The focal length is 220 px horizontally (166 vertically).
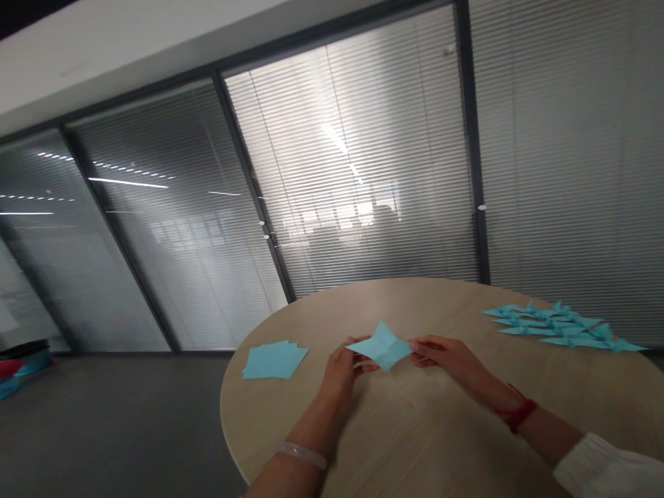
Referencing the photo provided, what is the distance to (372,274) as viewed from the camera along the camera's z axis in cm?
131.2

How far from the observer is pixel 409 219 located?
1.187 m

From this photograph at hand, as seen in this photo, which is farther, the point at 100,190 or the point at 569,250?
the point at 100,190

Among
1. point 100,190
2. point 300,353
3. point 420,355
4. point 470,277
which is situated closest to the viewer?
point 420,355

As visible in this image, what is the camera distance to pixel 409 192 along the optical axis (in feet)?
3.782

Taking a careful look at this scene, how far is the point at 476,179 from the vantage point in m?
1.012

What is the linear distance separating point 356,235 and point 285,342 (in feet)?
2.725

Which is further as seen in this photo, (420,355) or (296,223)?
(296,223)

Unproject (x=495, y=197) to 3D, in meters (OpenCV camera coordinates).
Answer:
(0.778, -0.328, 1.044)

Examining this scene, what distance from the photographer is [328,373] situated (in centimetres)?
34.8

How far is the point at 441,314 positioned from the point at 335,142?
3.507 feet

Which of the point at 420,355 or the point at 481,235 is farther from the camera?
the point at 481,235

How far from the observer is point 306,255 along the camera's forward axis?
4.530 feet

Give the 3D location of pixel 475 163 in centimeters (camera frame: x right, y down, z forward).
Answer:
(64.3, -50.8, 98.7)

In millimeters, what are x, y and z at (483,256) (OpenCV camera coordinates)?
(760, 53, 1106)

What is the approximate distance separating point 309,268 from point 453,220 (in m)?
0.882

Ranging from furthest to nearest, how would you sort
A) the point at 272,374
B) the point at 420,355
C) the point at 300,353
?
the point at 300,353
the point at 272,374
the point at 420,355

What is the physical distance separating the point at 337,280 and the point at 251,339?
0.759 meters

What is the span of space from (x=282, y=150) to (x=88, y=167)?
133.8cm

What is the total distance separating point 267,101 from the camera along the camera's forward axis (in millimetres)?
1077

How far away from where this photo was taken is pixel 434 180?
1114 mm

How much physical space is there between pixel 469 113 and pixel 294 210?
0.986 meters

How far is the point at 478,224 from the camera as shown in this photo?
1.080 meters
